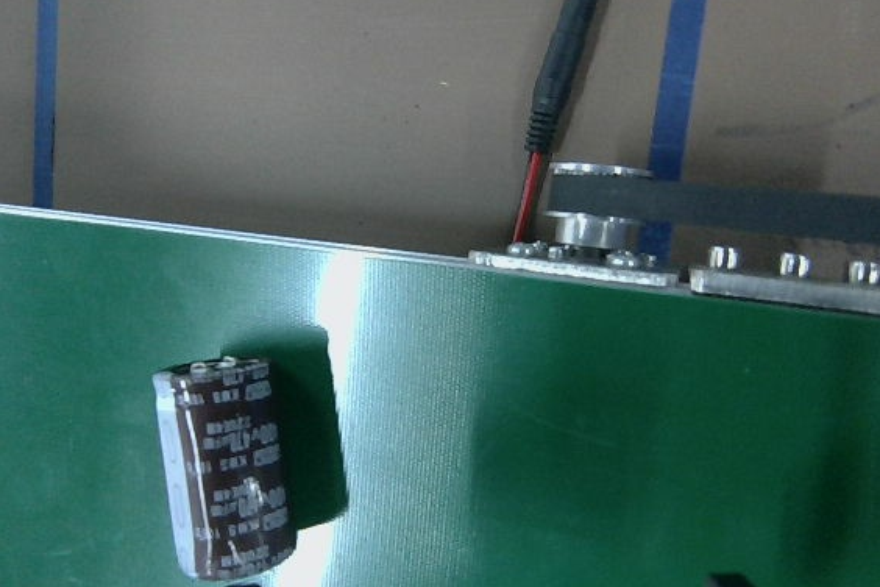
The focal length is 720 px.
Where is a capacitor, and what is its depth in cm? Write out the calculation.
Position in the image: (231, 526)
Edge pixels: (165, 478), (281, 460)
Span in pixels = √((281 − 165)² + (478 − 460)²) = 117 px
True span ≈ 3.0 cm
Distance = focal length × true span ÷ span in pixels = 720 × 3.0 ÷ 117 = 18.5 cm
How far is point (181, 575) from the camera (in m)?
0.216
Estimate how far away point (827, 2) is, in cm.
20.4
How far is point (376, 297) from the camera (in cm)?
18.7
